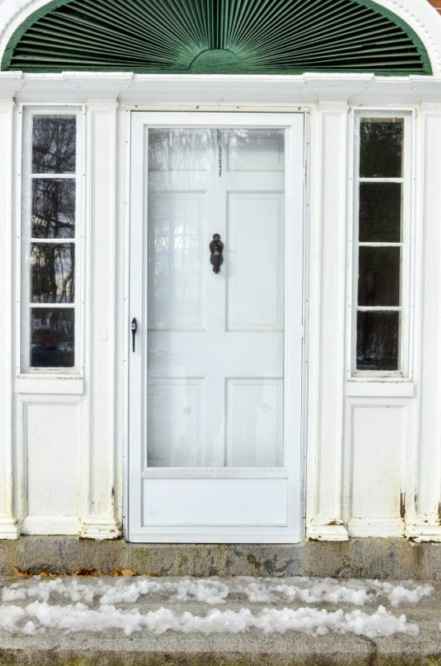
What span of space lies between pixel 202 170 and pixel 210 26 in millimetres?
759

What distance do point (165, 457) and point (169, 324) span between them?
763 mm

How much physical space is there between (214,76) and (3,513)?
2639 millimetres

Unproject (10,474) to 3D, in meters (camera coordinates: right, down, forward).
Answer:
(-1.16, 0.78, 3.61)

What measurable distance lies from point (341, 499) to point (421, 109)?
7.18 ft

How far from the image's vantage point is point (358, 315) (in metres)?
3.69

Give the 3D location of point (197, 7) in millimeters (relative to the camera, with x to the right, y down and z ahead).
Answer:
(-126, -1761, 3523)

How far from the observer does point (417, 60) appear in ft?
11.8

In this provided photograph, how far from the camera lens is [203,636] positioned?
294cm

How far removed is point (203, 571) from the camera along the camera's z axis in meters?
3.61

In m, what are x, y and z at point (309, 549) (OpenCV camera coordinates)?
(0.49, 1.18, 3.61)

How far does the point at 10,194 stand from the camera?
11.6ft

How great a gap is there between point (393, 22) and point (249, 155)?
105 cm

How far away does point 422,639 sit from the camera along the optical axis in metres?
2.97

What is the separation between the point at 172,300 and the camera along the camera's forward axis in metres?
3.74

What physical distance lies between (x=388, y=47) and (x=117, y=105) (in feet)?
4.97

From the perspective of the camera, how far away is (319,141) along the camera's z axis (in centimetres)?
357

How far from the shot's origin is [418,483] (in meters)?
3.66
